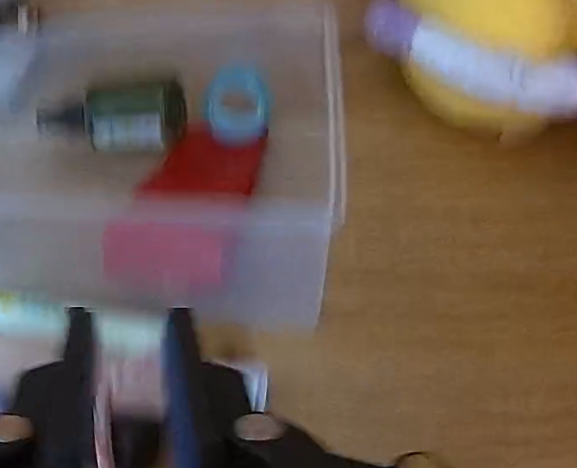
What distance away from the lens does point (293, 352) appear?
0.731 feet

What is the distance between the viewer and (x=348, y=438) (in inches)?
7.71

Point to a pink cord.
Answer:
[107, 454]

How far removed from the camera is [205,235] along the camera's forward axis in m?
0.18

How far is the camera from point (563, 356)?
21.3cm

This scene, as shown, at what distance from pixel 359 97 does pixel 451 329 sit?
0.594 feet

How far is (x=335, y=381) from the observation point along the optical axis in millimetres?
213

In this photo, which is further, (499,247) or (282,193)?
(282,193)

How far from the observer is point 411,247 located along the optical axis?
10.26 inches

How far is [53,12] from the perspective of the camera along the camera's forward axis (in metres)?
0.39

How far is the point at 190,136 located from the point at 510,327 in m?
0.21

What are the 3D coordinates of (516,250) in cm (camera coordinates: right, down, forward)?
(11.8, 1.0, 25.5)

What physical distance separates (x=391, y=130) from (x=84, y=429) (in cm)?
28.0

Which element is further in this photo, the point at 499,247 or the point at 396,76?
the point at 396,76

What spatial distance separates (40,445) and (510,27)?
25.6 centimetres

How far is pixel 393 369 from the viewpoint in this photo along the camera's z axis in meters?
0.22

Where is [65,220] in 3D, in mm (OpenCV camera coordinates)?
(-81, -5, 183)

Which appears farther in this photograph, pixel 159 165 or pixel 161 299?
pixel 159 165
